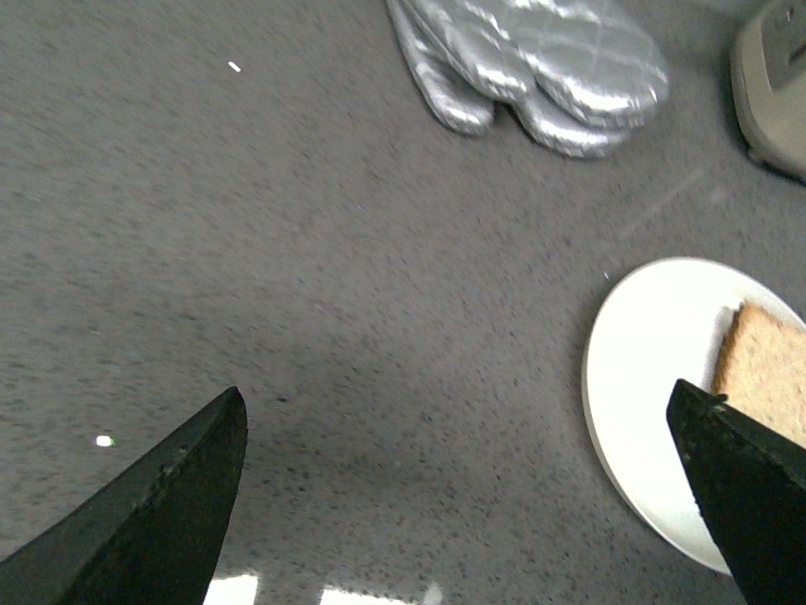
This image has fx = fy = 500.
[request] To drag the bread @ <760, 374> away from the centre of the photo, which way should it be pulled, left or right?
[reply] right
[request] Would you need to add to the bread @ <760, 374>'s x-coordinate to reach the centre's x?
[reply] no
